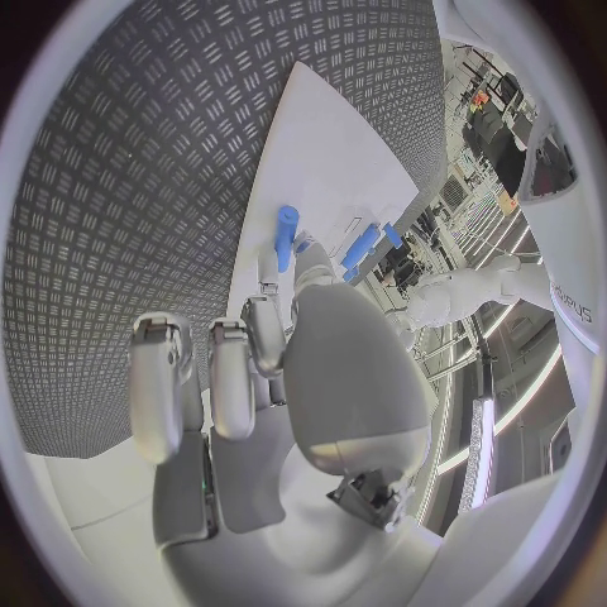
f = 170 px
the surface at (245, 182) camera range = 8.4 centimetres
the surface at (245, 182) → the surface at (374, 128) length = 10.6 centimetres
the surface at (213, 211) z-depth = 8.4 centimetres
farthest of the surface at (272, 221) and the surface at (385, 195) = The surface at (385, 195)
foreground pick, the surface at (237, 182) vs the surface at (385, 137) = The surface at (237, 182)
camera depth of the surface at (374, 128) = 9.8 centimetres
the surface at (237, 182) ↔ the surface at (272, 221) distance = 4.0 centimetres
